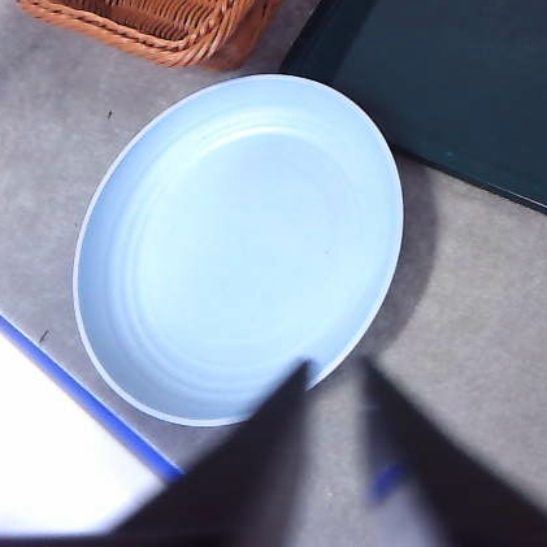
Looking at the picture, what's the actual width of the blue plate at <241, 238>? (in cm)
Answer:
Looks like 19.1 centimeters.
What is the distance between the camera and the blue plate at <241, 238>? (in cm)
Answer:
The depth is 34.1 centimeters.
